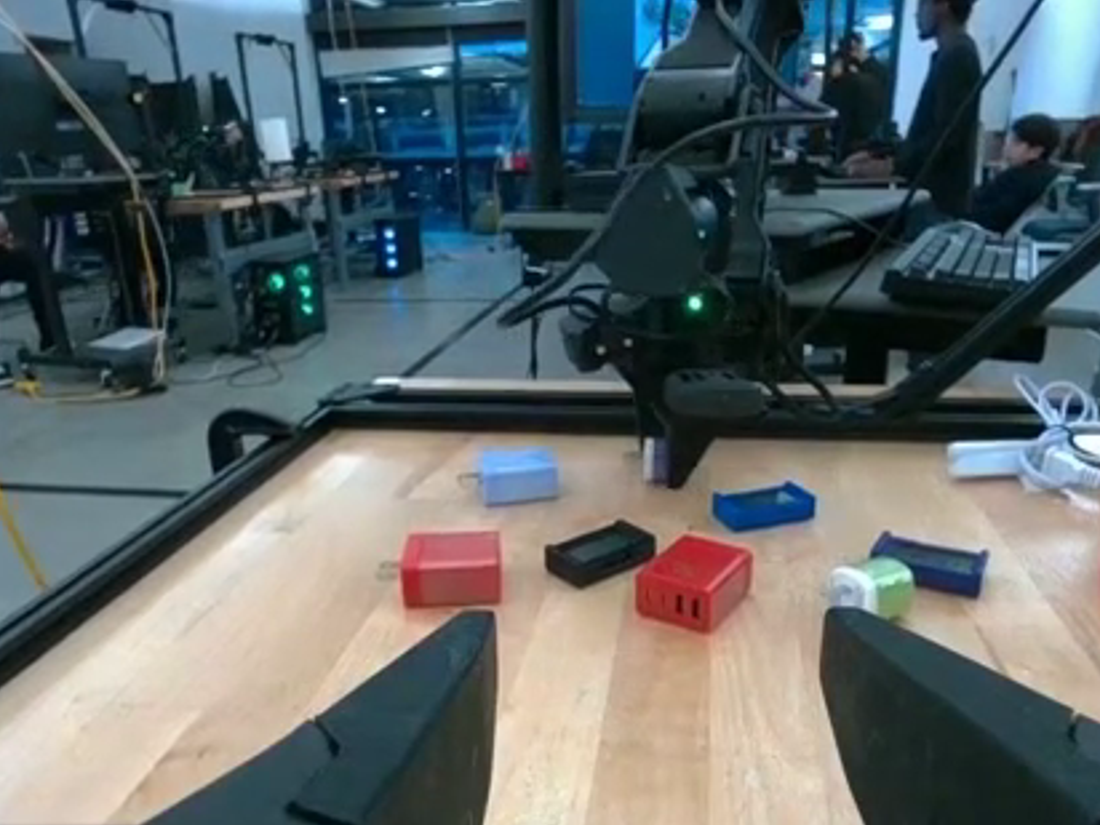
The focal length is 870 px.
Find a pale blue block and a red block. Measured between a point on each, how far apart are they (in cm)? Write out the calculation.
Pale blue block: at (519, 468), depth ≈ 63.1 cm
Red block: at (695, 580), depth ≈ 46.2 cm
Gap in the image plane ≈ 12.2 cm
Depth gap = 63.1 - 46.2 = 16.9 cm
Straight-line distance = √(gap in the image plane² + depth gap²) = √(12.2² + 16.9²) = 20.8 cm
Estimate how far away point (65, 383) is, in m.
4.252
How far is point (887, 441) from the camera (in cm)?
73.4
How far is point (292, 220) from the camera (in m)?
5.274
